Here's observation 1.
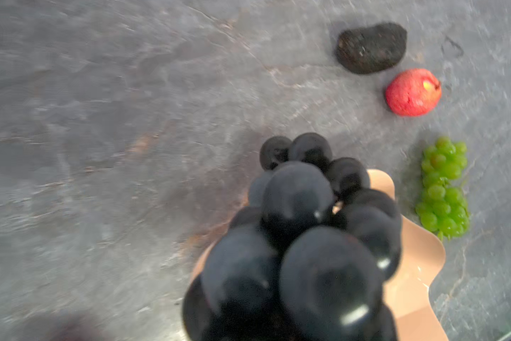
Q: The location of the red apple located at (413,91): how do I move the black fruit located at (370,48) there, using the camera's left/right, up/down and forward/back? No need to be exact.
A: Right 2 inches, down 2 inches, forward 1 inch
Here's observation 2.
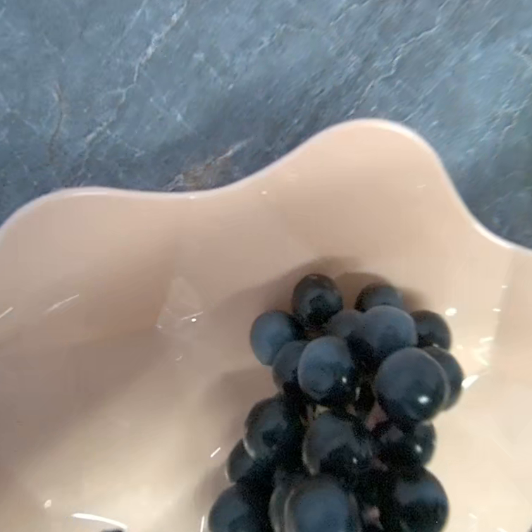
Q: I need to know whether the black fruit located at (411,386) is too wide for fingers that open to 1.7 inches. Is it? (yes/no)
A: No
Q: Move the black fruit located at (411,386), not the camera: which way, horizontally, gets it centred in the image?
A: Left
